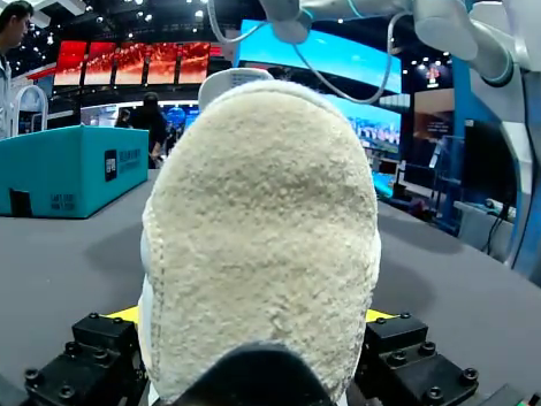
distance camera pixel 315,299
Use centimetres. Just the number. 5.1
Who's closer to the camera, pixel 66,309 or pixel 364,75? pixel 66,309
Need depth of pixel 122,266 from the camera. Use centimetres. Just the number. 19.0
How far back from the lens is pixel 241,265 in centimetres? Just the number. 5.1
